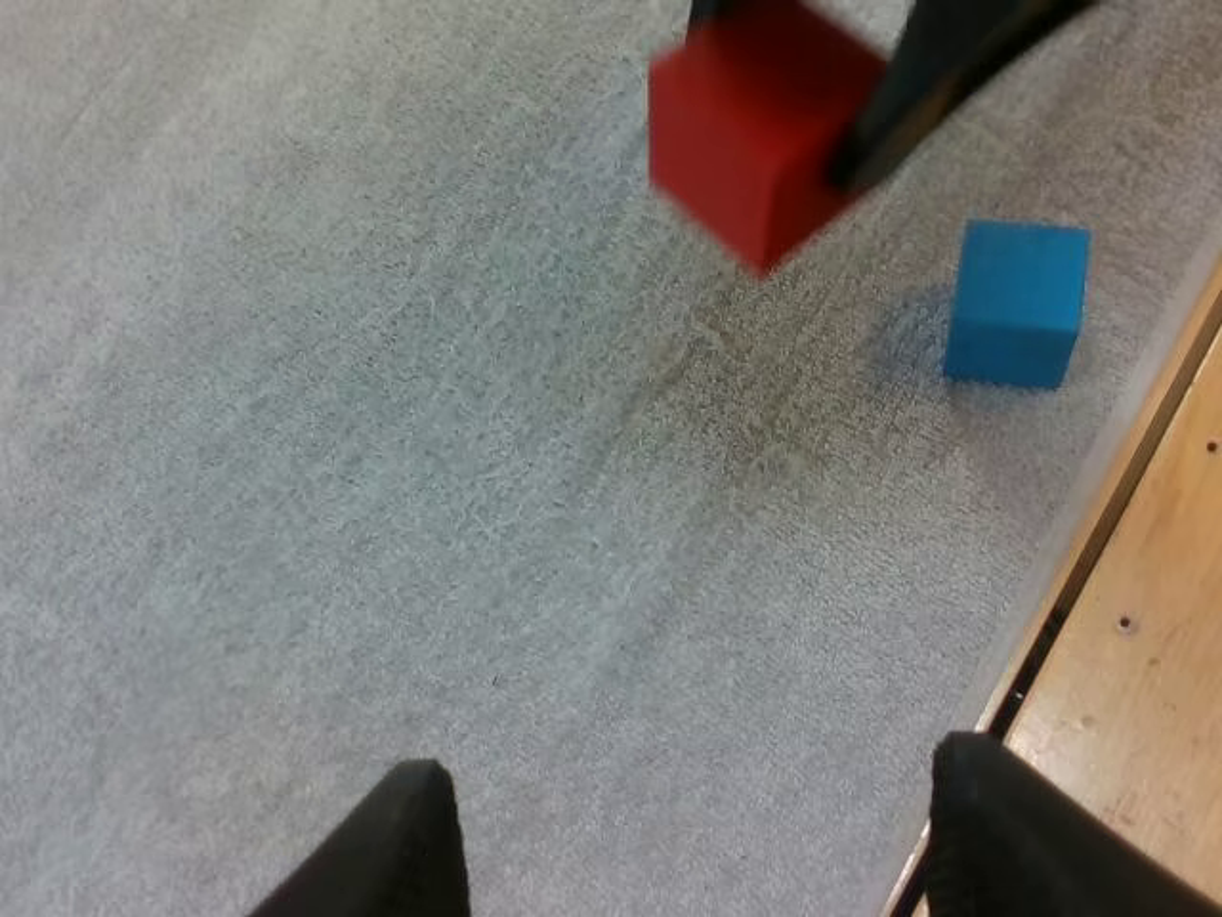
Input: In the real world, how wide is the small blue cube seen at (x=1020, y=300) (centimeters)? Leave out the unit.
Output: 4.1
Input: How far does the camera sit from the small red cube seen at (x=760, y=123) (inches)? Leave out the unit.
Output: 9.3
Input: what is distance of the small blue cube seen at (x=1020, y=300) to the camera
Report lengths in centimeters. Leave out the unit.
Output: 37.9
